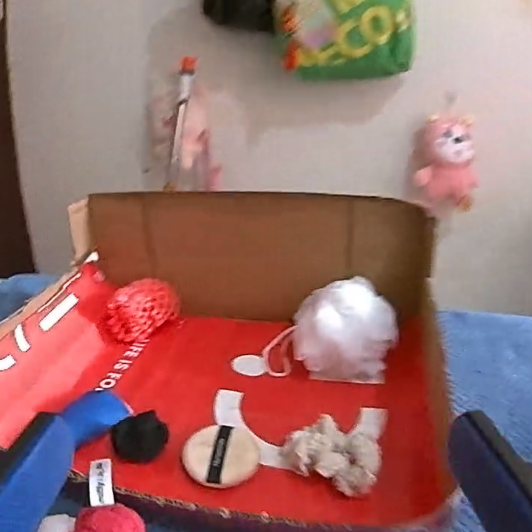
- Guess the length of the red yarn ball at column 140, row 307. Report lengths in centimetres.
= 7.8
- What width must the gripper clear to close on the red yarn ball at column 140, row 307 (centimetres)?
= 5.6
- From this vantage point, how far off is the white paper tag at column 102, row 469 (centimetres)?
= 24.4
